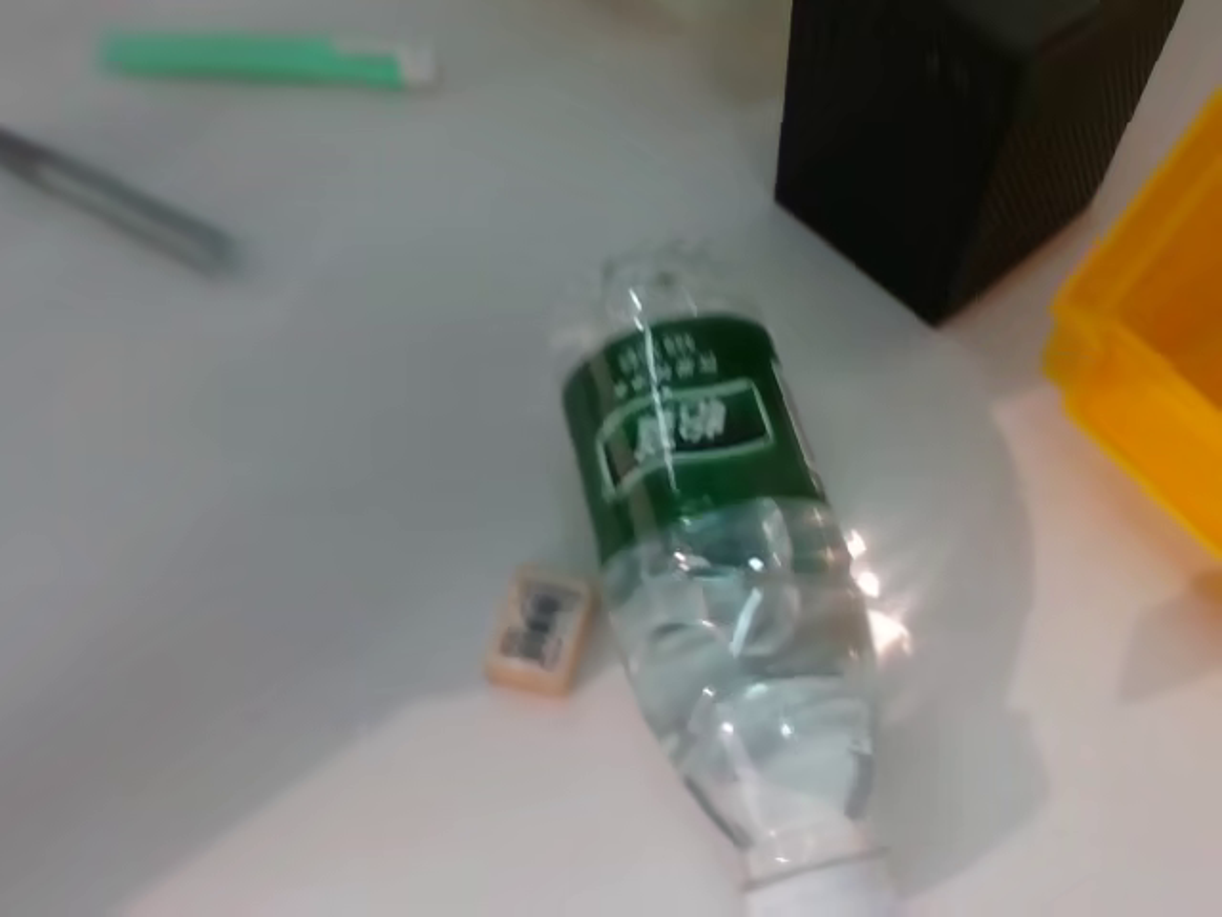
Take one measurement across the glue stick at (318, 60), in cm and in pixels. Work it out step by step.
Physical size ≈ 12.7 cm
Edges: (102, 48), (436, 67)
Size in the image = sqrt((436 - 102)^2 + (67 - 48)^2) = 335 px
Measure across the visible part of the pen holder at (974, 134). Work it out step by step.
Physical size ≈ 9.6 cm
Edges: (778, 162), (1110, 162)
Size in the image = 1110 - 778 = 332 px
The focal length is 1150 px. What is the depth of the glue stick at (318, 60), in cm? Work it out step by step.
Depth = focal length * physical size / size in the image = 1150 * 12.7 / 335 = 43.6 cm
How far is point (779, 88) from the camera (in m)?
0.41
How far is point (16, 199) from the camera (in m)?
0.40
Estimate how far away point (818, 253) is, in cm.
37.0
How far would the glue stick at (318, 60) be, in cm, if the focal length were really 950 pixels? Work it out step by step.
Depth = focal length * physical size / size in the image = 950 * 12.7 / 335 = 36.0 cm
